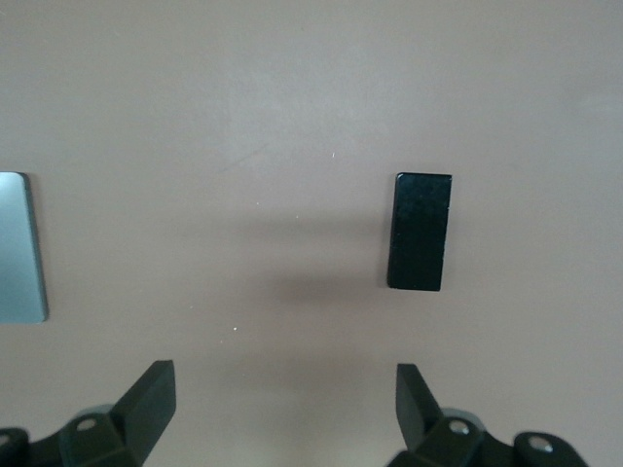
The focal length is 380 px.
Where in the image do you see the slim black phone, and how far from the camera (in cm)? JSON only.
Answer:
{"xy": [421, 231], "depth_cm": 50.1}

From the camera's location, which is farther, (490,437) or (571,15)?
(571,15)

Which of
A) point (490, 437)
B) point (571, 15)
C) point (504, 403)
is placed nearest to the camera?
point (490, 437)

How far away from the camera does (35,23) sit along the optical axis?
1.519ft

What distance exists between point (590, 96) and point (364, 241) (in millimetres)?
339

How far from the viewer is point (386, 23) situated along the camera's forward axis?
45.9 cm

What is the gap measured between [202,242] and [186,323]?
12.2 centimetres

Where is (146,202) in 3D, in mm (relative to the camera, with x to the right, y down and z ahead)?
(-225, -43, 503)

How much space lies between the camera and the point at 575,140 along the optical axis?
19.03 inches

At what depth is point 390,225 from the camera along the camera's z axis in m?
0.508

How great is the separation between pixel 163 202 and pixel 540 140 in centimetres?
50.3

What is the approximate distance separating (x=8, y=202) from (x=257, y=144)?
34.1 centimetres

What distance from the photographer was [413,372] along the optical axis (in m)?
0.134

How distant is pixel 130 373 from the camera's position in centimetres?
55.2

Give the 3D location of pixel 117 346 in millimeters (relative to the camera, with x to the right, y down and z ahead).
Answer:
(-286, 163, 544)

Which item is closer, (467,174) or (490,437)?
(490,437)

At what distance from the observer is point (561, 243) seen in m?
0.509

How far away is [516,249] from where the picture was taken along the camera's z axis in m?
0.512
